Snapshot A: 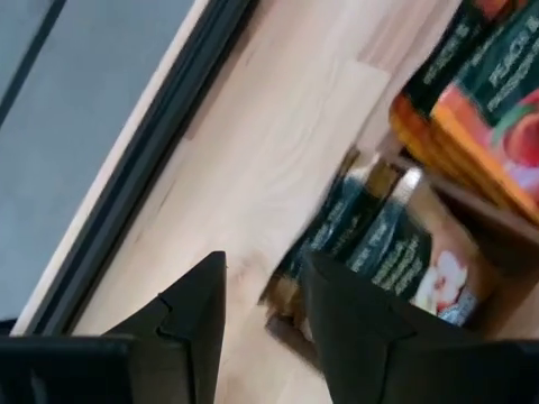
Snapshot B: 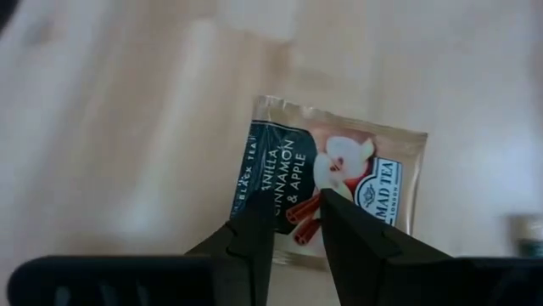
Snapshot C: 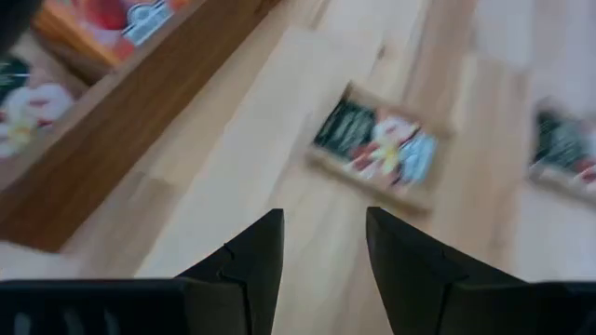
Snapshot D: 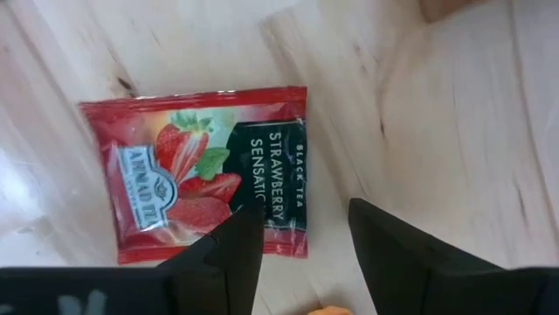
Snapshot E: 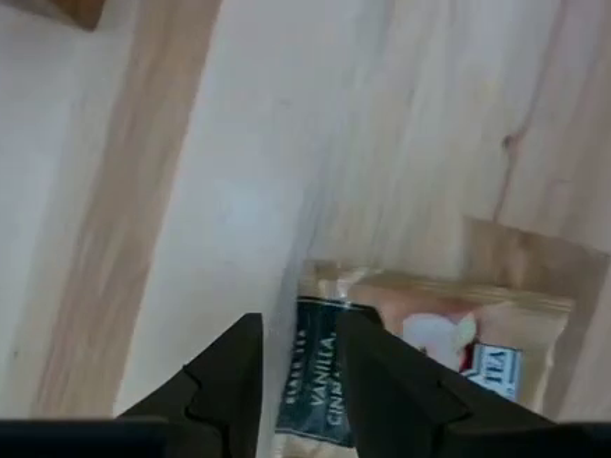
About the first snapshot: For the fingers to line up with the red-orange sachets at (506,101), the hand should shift eight centimetres right.
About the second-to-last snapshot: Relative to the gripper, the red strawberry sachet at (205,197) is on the left.
